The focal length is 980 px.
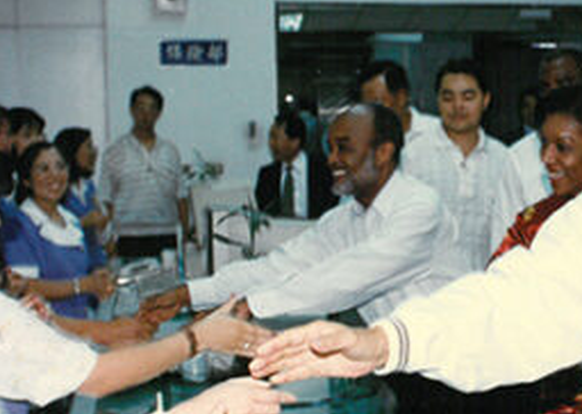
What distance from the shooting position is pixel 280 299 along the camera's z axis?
2778 mm

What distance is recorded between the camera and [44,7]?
723cm

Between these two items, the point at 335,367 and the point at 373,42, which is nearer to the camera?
the point at 335,367

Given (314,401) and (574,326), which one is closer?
(574,326)

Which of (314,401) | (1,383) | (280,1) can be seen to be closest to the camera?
(1,383)

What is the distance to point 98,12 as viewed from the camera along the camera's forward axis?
7261 mm

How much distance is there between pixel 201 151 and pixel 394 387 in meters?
4.42

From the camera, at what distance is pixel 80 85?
286 inches

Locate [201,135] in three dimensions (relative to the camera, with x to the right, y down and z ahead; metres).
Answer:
(-0.61, -0.50, 6.91)

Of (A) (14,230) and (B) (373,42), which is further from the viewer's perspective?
(B) (373,42)

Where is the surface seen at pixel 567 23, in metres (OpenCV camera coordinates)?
(2.05, -1.36, 7.08)

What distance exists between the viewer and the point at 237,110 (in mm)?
6925

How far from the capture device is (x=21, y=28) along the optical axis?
7225mm

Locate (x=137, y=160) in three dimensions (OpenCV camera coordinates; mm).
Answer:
(-983, -306, 6571)

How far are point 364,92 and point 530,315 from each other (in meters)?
2.96

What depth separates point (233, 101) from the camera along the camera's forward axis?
6915mm

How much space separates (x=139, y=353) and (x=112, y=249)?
3.91m

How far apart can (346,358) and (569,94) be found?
1175 mm

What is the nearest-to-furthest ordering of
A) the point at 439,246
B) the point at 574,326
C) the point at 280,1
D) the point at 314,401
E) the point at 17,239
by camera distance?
the point at 574,326 < the point at 314,401 < the point at 439,246 < the point at 17,239 < the point at 280,1

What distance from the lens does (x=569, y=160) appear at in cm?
245

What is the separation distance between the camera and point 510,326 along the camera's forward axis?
168 cm

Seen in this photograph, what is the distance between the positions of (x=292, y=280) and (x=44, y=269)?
165 cm

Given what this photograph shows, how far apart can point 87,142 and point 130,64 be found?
0.78 metres
